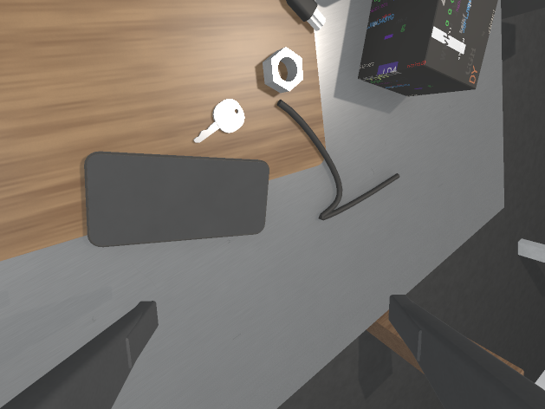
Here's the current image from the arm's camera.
[INFO] z offset the box @ column 426, row 43 from point column 68, row 29: 60 mm
[INFO] front-most of point column 512, row 167, the nut @ column 291, row 68: the nut @ column 291, row 68
[INFO] measured distance the box @ column 426, row 43 to the phone @ column 171, row 198: 259 mm
[INFO] the plug @ column 307, row 10 observed depth: 269 mm
[INFO] the key @ column 223, row 119 camera depth: 263 mm
[INFO] the phone @ column 171, row 198 depth (from camera): 251 mm
[INFO] measured depth of point column 523, row 123: 2120 mm
